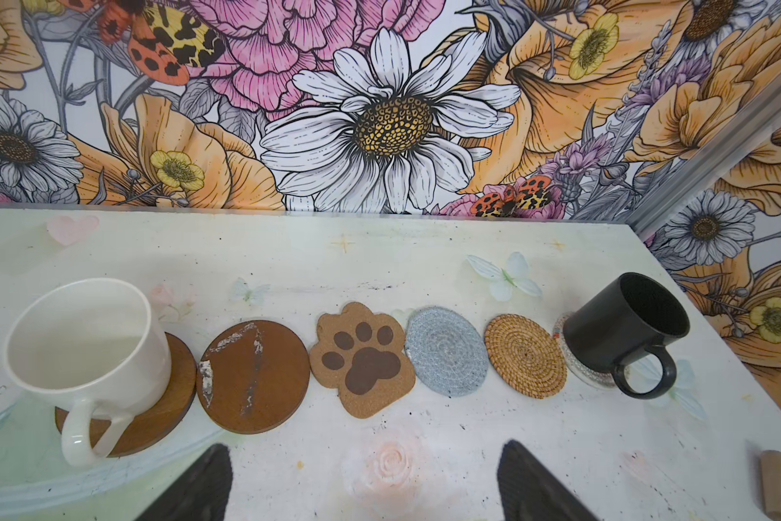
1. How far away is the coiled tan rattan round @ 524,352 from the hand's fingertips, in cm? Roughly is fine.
38
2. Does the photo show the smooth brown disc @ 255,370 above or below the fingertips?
above
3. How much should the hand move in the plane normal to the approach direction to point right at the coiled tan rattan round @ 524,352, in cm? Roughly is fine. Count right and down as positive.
[21, 18]
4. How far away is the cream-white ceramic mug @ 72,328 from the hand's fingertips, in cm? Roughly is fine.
28
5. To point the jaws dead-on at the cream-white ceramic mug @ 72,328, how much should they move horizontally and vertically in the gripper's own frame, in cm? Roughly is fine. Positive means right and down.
[-22, 6]
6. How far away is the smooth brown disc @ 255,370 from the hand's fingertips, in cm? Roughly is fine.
26
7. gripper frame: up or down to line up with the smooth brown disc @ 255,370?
down
